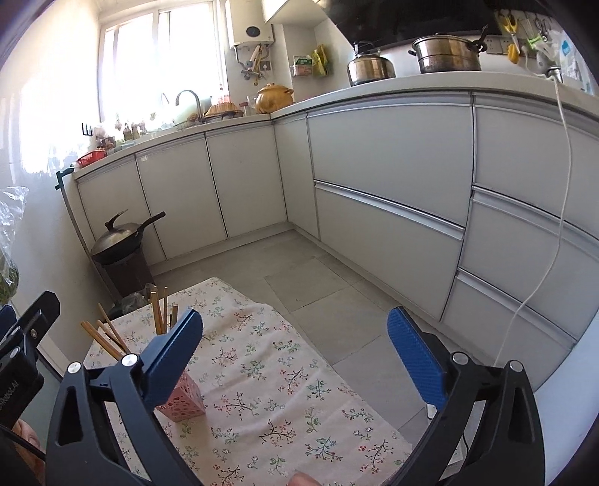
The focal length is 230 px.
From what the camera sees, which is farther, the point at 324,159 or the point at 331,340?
the point at 324,159

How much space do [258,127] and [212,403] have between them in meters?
1.300

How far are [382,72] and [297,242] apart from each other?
3.490 feet

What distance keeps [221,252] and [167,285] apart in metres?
0.401

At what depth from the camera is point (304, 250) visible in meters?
1.322

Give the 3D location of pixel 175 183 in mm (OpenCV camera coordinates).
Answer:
(-656, -347, 1104)

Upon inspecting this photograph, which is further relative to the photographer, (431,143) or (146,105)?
(146,105)

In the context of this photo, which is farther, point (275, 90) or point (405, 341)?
point (275, 90)

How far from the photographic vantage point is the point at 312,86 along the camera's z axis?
55.49 inches

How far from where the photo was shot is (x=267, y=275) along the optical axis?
1145 millimetres

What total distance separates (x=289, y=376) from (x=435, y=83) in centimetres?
68.8

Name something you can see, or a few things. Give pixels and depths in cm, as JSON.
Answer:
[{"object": "basket", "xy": [184, 402], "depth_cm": 27.5}]

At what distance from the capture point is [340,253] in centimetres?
112.3

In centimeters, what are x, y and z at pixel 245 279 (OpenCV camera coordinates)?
(-25.4, 16.4, 114.1)

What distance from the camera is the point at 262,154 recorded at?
1268 millimetres

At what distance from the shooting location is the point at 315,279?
1.066 m

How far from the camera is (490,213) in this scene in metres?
0.374

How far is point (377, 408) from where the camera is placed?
0.490 m
